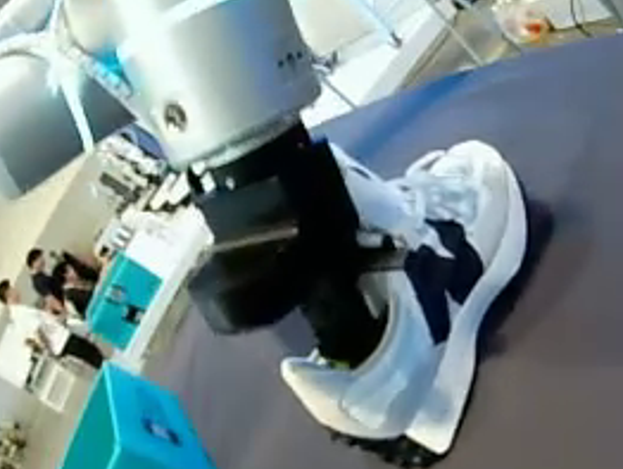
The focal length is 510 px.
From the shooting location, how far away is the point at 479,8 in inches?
123.53

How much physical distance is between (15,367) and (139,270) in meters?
6.78

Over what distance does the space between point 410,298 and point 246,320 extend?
0.419ft

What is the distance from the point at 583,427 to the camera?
0.821 feet

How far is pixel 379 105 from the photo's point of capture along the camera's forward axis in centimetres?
87.8

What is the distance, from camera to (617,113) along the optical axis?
39.2 cm

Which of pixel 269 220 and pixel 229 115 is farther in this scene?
pixel 269 220

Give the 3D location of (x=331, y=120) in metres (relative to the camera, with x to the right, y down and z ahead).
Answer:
(0.035, -0.240, 1.047)

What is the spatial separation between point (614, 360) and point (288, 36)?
0.878ft

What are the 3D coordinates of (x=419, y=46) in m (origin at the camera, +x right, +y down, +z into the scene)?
(0.660, -1.292, 3.206)

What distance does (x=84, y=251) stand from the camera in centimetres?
599.6

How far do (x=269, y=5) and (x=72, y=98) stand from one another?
140 mm

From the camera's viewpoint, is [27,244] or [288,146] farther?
[27,244]

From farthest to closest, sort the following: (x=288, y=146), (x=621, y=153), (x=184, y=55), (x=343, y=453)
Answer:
(x=343, y=453) → (x=621, y=153) → (x=288, y=146) → (x=184, y=55)

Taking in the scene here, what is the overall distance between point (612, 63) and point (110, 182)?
6350 mm

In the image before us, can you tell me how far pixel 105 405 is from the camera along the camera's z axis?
31.50 inches

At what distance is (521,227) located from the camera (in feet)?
1.26

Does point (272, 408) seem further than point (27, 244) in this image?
No

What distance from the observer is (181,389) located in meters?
0.82

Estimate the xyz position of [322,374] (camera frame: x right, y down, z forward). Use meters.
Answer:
(0.006, 0.094, 0.332)

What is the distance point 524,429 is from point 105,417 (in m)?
0.75

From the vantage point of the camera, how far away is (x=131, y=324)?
1631 millimetres

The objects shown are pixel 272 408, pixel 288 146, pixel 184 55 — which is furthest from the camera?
pixel 272 408
